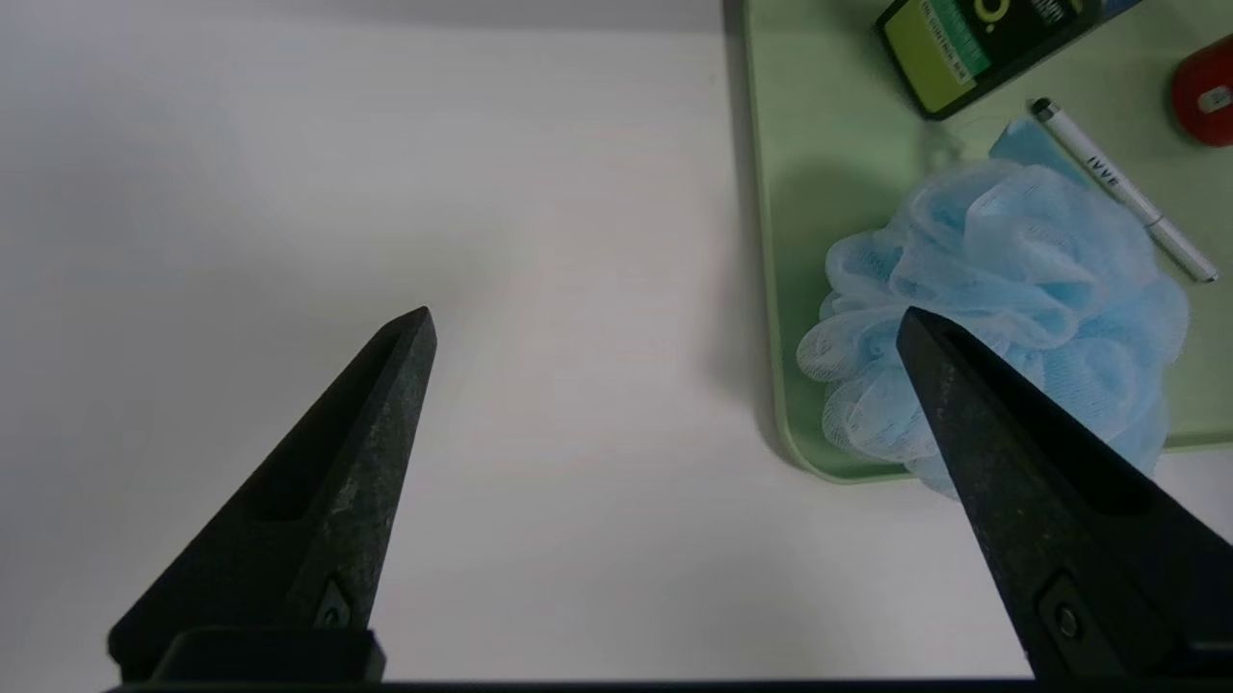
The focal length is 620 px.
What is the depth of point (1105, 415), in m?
0.211
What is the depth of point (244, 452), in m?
0.262
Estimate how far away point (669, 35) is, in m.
0.307
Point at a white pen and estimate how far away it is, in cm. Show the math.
Pixel: (1170, 246)
Edges: (1035, 101), (1211, 280)
Apparent size = sqrt((1211 - 1035)^2 + (280 - 101)^2) = 251 px
True size: about 13.9 cm
Distance from the camera = focal length * true size / apparent size = 620 * 13.9 / 251 = 34.3 cm
